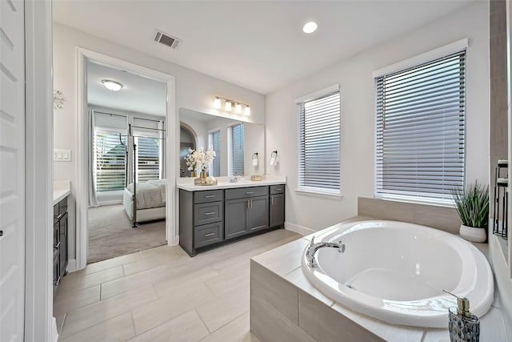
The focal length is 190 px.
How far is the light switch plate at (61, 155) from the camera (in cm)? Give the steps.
Edges: (53, 155), (71, 155)
Actual size ≈ 18.0 cm
Size in pixels = 71 - 53 = 18 px
Distance from the camera = focal length × actual size / size in pixels = 190 × 18.0 / 18 = 190.0 cm
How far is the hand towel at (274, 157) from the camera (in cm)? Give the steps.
Edges: (274, 150), (273, 166)
Actual size ≈ 29.0 cm
Size in pixels = √((274 - 273)² + (166 - 150)²) = 16 px
Distance from the camera = focal length × actual size / size in pixels = 190 × 29.0 / 16 = 344.4 cm
